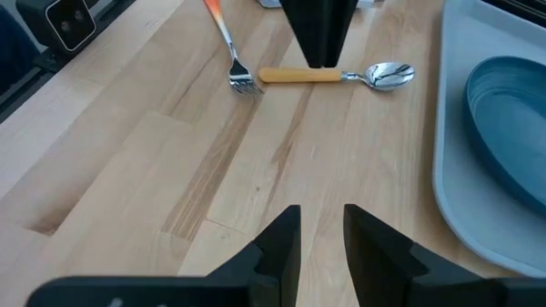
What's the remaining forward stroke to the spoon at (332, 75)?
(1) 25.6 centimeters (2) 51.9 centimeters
(1)
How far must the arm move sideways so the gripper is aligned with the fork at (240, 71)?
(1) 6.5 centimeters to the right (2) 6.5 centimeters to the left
(2)
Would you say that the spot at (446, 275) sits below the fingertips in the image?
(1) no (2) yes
(2)
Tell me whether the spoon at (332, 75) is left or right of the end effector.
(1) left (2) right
(2)
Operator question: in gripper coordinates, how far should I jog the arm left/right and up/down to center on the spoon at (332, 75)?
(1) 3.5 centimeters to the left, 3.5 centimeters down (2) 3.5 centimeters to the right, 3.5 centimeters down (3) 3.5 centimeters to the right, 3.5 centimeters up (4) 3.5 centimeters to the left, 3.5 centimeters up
(3)
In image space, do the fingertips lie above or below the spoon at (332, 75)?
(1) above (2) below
(2)
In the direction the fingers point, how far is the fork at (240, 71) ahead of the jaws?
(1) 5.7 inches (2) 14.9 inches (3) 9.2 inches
(3)
